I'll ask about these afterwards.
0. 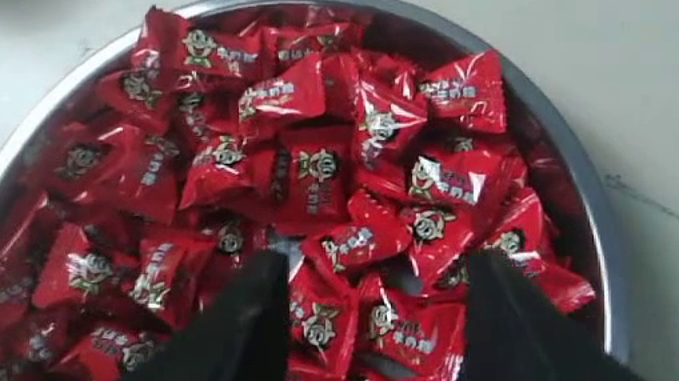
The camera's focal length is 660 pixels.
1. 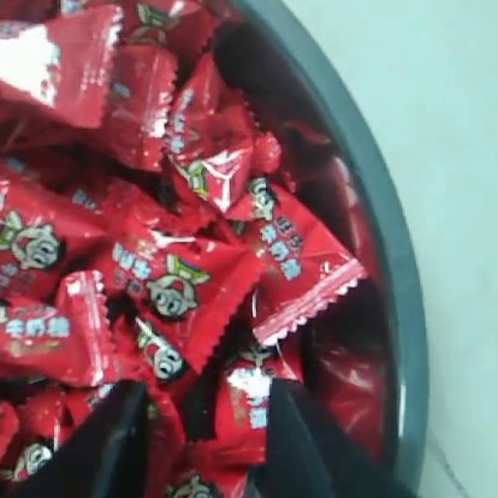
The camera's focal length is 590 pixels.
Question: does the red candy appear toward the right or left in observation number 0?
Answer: right

